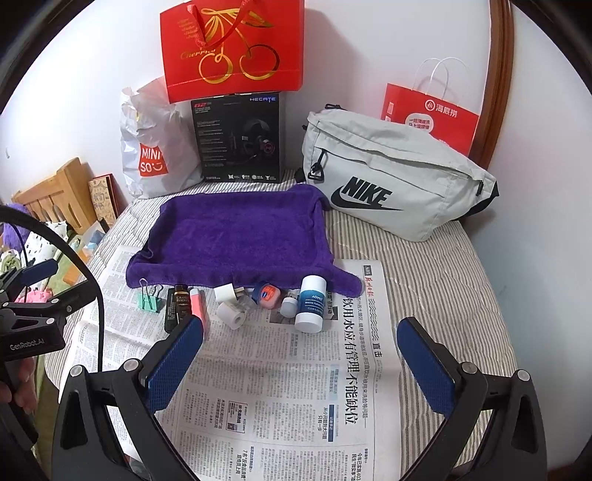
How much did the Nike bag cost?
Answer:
The photo can't tell us what the bag cost.
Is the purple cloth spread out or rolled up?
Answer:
Spread out
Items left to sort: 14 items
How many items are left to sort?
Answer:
14 items
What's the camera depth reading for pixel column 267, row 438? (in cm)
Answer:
19.4 centimetres
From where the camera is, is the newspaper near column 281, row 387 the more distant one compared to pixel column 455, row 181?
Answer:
No
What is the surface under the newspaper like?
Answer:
It is covered with a pale striped fabric.
